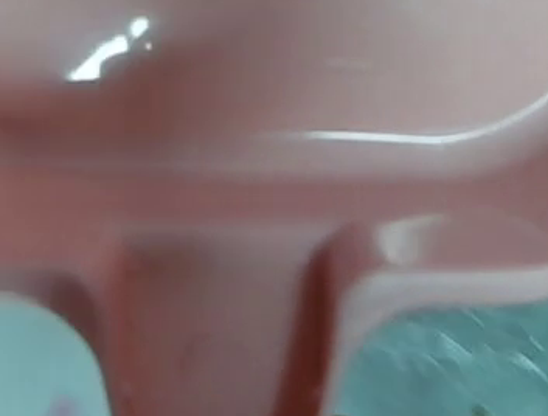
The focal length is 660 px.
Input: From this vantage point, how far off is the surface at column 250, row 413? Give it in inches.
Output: 2.7 in
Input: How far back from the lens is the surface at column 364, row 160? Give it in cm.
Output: 9.1 cm
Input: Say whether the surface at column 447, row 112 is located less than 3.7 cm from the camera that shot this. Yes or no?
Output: no
